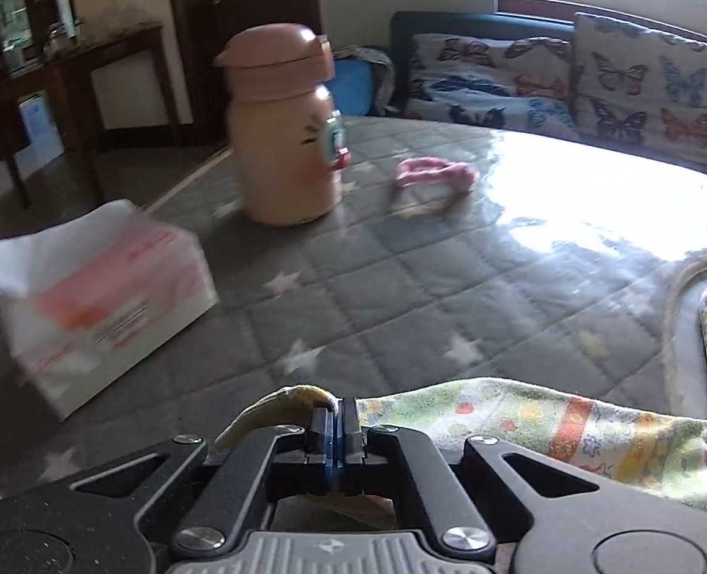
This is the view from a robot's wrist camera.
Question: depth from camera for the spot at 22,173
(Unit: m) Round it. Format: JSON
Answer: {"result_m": 2.72}

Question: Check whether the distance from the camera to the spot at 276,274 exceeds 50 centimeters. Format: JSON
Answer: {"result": false}

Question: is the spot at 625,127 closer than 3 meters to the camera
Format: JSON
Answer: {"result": true}

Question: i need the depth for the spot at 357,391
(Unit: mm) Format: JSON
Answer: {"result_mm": 227}

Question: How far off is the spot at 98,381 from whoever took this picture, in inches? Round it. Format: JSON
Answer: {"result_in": 9}

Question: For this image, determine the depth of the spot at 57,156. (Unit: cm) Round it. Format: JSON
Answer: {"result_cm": 288}

